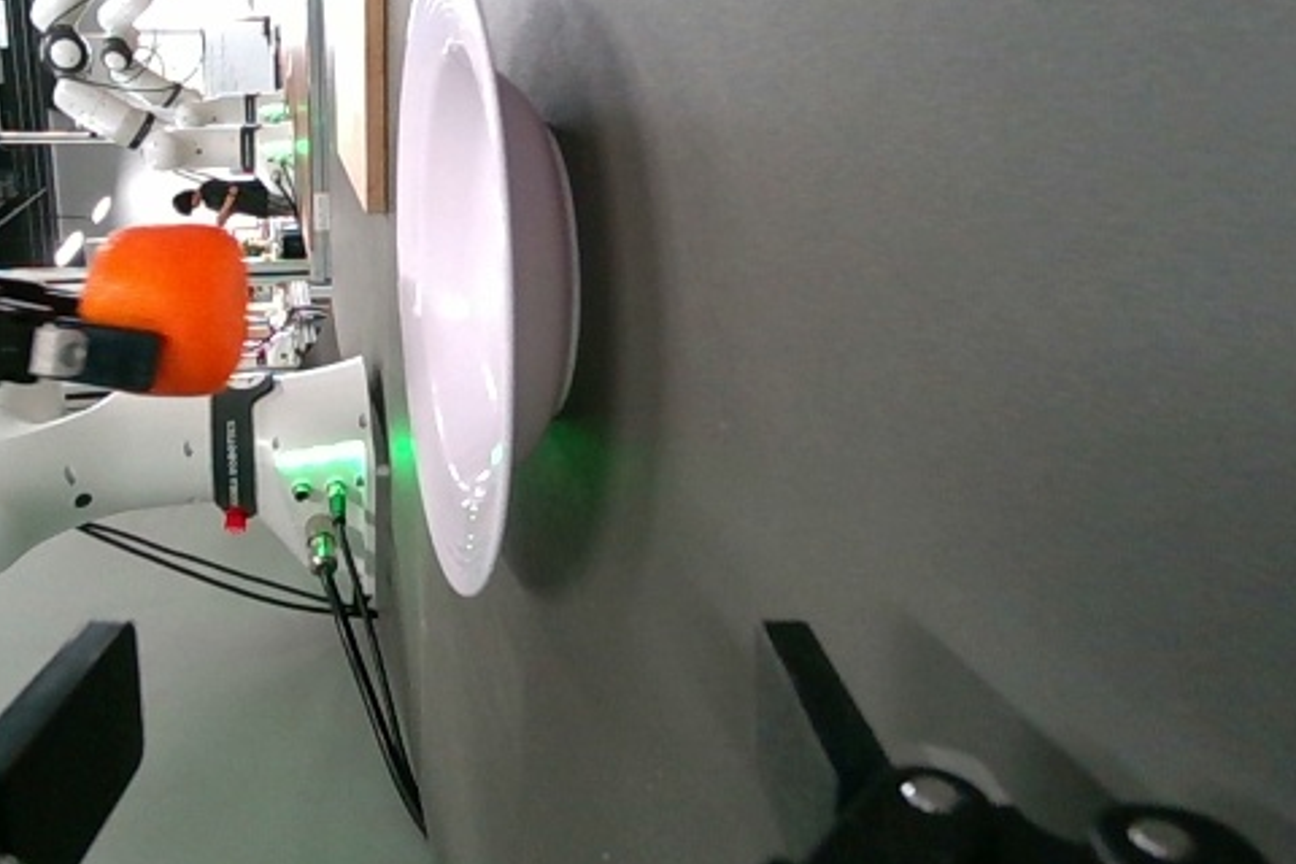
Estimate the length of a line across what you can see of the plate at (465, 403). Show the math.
Real size ≈ 15.3 cm
Opposite edges: (488, 39), (488, 581)
Apparent size = 581 - 39 = 542 px
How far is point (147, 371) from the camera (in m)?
0.37
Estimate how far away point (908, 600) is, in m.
0.16
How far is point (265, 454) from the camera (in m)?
0.91
